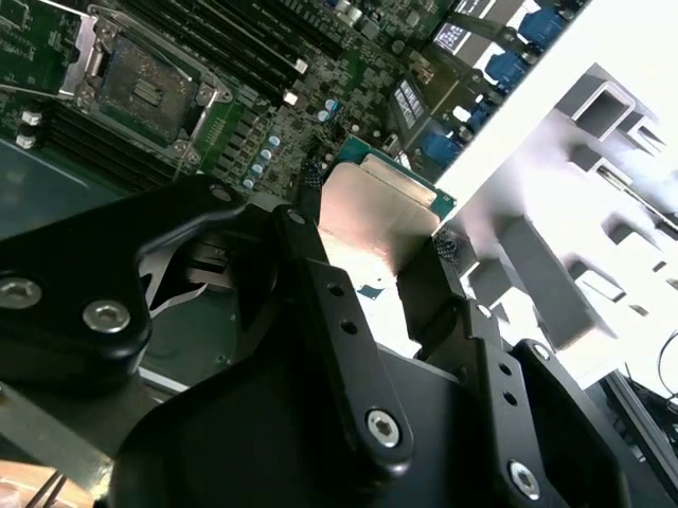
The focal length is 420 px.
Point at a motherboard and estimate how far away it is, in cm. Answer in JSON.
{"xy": [308, 95], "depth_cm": 29.5}
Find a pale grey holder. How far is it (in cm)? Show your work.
Position in the image: (551, 287)
Edge pixels: (530, 298), (567, 272)
Apparent size = √((567 − 530)² + (298 − 272)²) = 45 px
Real size ≈ 3.1 cm
Depth = focal length × real size / apparent size = 420 × 3.1 / 45 = 28.9 cm
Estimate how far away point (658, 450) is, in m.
1.103
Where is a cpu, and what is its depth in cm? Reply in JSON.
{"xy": [376, 206], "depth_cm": 14.5}
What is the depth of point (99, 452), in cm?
5.6
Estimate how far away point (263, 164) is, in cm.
32.2
